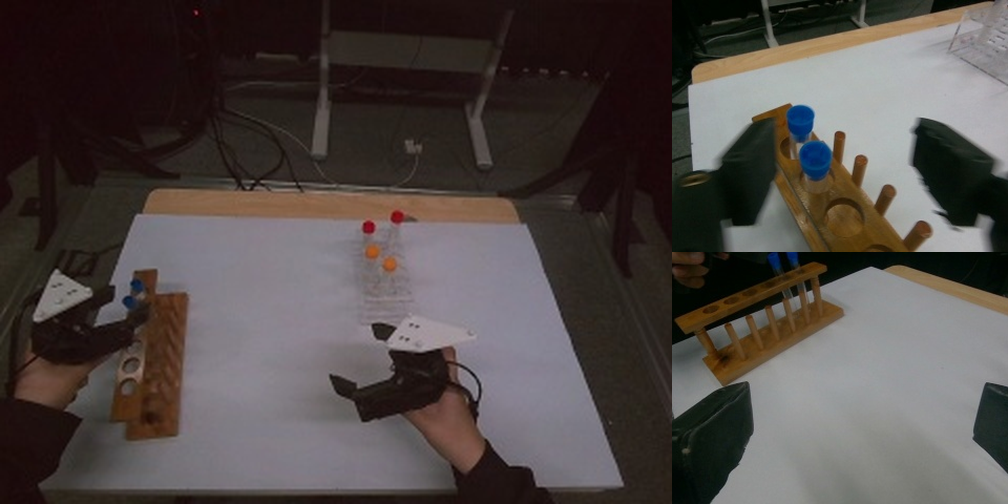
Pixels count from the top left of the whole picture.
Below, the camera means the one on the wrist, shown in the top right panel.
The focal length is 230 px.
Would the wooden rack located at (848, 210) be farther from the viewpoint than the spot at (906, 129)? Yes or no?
no
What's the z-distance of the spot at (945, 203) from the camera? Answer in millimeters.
77 mm
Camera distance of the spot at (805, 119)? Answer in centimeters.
13.3 cm
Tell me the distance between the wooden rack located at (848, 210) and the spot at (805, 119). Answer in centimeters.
6.1 cm
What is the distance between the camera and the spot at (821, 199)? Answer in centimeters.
13.6 cm
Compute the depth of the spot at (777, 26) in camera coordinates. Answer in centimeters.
186.4 cm
